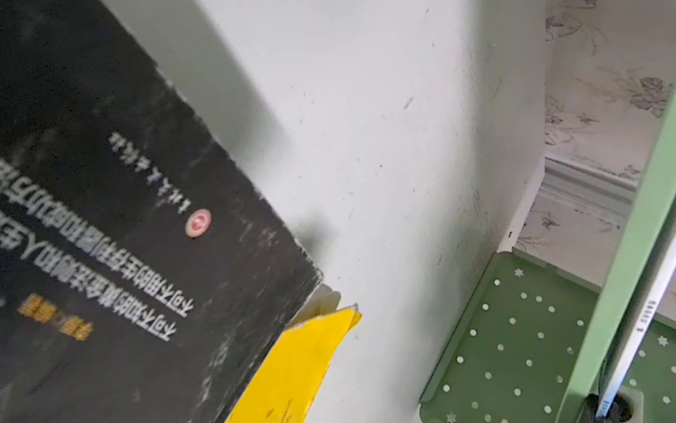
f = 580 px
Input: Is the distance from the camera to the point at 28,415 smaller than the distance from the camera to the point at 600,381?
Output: yes
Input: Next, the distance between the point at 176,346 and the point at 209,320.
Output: 1.0 cm
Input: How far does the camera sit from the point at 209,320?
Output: 14.8 cm
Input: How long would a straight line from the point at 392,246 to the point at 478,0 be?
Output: 14.5 cm
